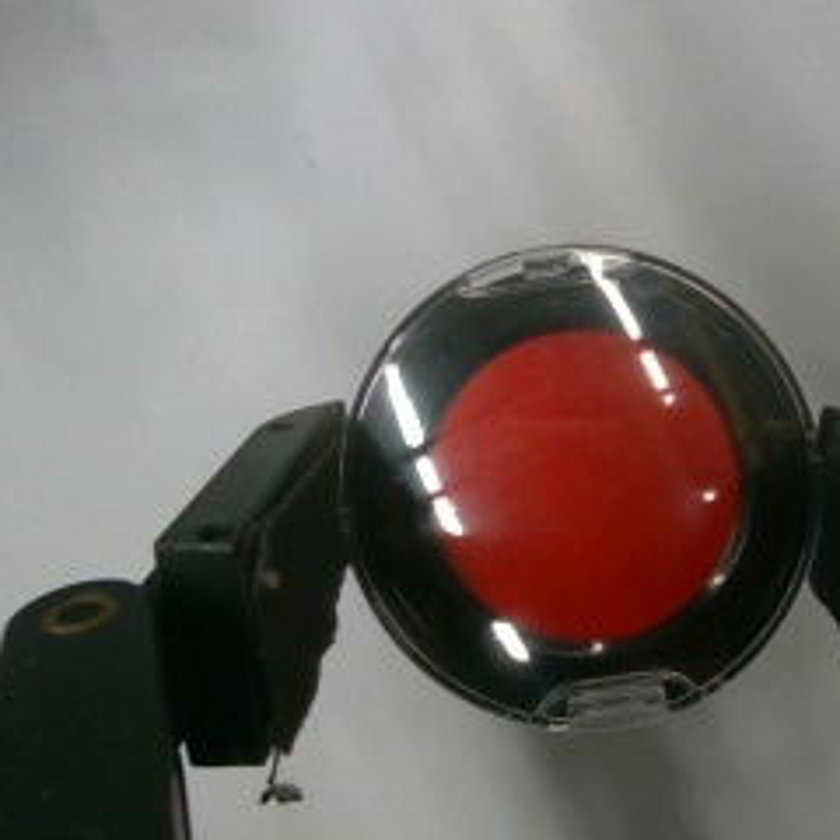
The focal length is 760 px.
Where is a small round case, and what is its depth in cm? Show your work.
Location: (586, 484)
Endpoints: (579, 246), (579, 726)
Span in pixels = 726 - 246 = 480 px
Real span ≈ 5.2 cm
Depth = focal length × real span / span in pixels = 760 × 5.2 / 480 = 8.2 cm
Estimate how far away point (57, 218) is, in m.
0.164
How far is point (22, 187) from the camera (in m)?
0.165
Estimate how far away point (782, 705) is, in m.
0.142
